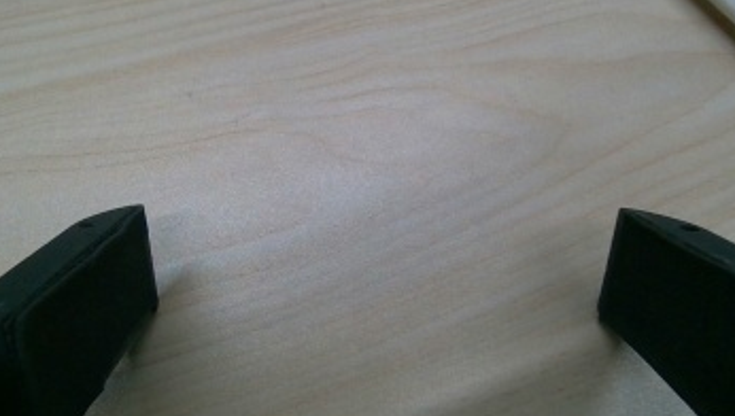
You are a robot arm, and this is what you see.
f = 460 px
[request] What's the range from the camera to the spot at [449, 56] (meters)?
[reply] 0.131
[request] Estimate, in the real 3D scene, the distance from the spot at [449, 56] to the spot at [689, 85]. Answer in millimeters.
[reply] 66
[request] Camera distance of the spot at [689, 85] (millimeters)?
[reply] 131
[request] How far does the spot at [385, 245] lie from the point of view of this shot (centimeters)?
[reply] 10.6
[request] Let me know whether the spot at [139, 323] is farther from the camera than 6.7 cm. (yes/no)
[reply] yes
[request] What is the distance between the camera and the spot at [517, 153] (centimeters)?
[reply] 11.8
